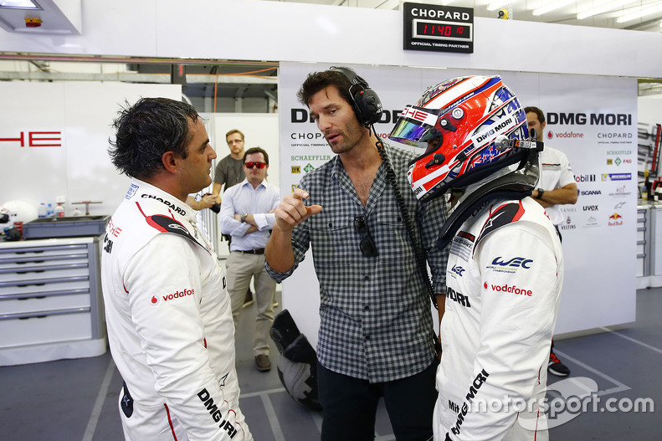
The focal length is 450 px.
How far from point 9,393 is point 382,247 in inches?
136

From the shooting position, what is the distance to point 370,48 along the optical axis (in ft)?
11.7

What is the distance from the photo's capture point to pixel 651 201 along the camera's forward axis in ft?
23.0

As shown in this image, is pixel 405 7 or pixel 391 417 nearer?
pixel 391 417

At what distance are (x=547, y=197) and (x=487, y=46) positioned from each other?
4.60ft

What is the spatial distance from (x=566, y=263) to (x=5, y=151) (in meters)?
5.77

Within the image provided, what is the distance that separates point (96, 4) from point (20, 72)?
5.72m

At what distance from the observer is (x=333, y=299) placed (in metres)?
1.69

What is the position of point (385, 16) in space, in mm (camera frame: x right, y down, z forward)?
(433, -1622, 3572)

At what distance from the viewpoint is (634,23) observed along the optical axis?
10597 mm

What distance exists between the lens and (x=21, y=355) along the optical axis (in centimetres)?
402

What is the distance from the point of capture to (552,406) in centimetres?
318

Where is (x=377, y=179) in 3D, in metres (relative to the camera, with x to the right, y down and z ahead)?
(0.18, -0.16, 1.73)

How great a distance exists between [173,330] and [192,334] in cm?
5

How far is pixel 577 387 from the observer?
133 inches

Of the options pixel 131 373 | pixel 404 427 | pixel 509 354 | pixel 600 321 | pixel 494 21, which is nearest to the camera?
pixel 509 354

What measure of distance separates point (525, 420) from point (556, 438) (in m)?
2.02

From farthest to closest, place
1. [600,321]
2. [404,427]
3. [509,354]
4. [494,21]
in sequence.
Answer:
1. [600,321]
2. [494,21]
3. [404,427]
4. [509,354]

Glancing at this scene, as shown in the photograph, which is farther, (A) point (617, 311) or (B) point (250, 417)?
(A) point (617, 311)

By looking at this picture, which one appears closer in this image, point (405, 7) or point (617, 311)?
point (405, 7)

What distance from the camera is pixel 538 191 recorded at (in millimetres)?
3468

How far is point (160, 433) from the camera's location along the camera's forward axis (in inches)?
49.4

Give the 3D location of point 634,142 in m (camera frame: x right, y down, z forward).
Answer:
(3.10, -0.79, 4.58)
